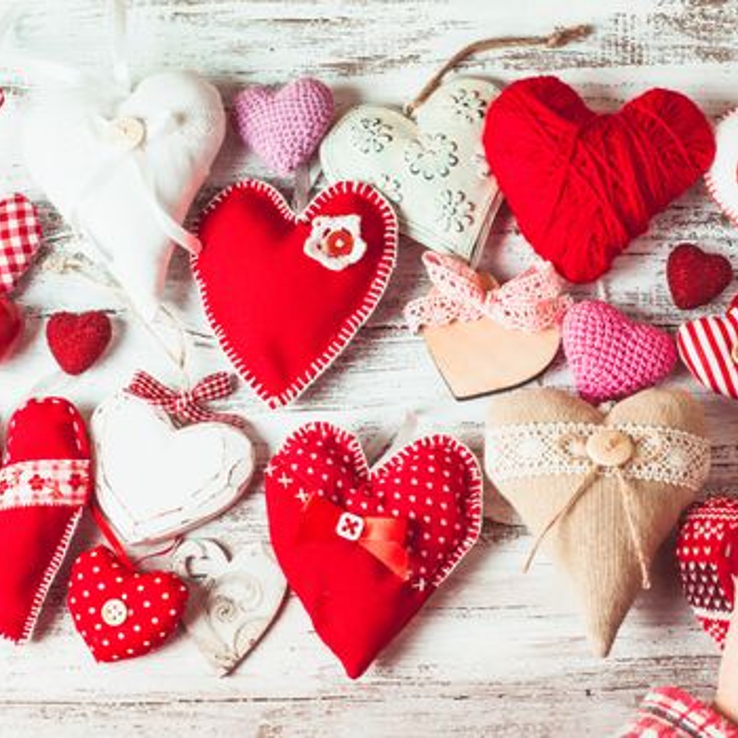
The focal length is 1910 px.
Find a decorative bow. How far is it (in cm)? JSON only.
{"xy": [483, 302], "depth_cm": 85.5}
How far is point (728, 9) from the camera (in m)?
0.916
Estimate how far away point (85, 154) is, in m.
0.856
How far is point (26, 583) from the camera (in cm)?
83.5
